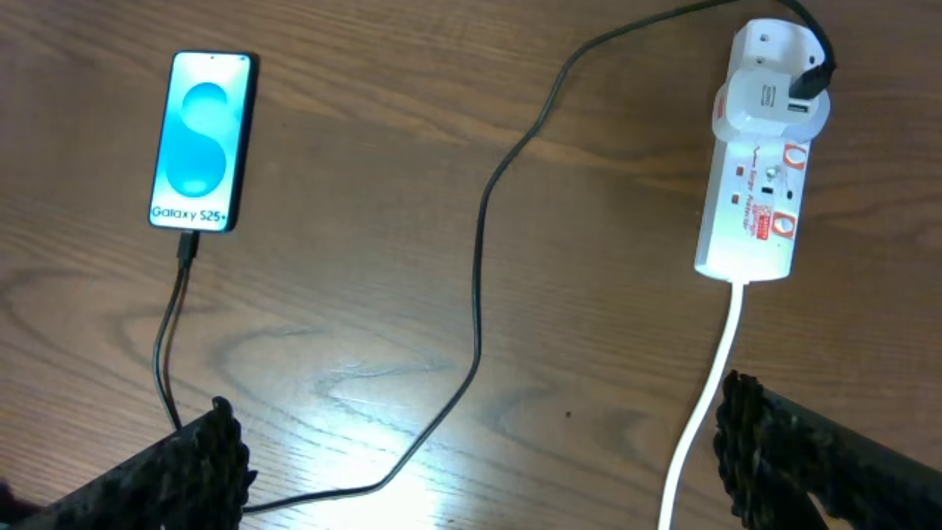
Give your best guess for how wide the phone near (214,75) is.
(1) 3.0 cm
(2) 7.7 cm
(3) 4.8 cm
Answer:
2
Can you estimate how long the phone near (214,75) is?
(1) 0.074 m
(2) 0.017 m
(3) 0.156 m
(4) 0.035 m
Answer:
3
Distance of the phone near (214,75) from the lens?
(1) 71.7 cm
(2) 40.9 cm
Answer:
2
